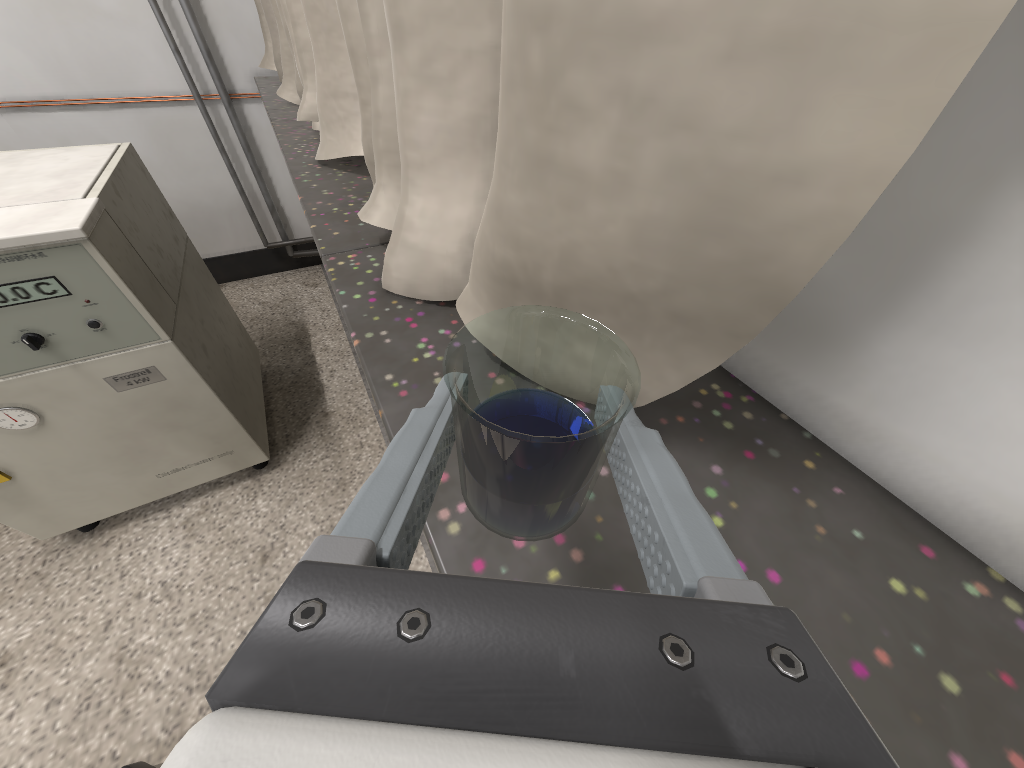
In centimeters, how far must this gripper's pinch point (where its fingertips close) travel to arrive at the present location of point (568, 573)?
14.4

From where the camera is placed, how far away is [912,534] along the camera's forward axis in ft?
0.878

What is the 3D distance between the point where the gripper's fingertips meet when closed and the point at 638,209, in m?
0.120

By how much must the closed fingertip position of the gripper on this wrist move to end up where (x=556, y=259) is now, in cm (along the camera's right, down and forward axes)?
(2.1, -9.1, 8.1)

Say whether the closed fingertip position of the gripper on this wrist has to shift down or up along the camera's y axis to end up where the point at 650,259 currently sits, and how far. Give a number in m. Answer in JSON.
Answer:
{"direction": "up", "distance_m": 0.077}

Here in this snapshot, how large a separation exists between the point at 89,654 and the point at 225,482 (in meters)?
0.490

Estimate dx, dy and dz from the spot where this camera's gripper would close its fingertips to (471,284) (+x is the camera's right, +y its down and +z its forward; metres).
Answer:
(-0.049, -0.102, 0.185)

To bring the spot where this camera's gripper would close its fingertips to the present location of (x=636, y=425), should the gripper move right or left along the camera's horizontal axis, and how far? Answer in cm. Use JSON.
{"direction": "right", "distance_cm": 3.5}

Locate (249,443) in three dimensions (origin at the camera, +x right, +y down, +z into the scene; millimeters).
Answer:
(-842, 191, 1162)

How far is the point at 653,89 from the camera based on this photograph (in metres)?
0.165

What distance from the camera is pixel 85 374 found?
2.714 feet

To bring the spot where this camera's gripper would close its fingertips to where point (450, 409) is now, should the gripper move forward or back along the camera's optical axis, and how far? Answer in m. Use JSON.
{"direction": "back", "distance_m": 0.036}

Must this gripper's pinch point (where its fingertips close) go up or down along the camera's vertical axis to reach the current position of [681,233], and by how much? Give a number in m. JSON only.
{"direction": "up", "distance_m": 0.085}

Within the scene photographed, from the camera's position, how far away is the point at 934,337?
24.1cm

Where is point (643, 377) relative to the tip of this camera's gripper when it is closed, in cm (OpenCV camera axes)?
(8.9, -1.0, 10.4)

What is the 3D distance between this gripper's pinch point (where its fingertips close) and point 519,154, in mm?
167

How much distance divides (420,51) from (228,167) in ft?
6.727

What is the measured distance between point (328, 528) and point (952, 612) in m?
1.314

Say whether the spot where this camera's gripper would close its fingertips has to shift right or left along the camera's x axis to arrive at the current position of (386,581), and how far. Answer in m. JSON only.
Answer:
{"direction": "left", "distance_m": 0.029}

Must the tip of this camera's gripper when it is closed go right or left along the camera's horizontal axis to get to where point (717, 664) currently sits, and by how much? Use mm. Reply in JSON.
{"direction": "right", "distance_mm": 19}
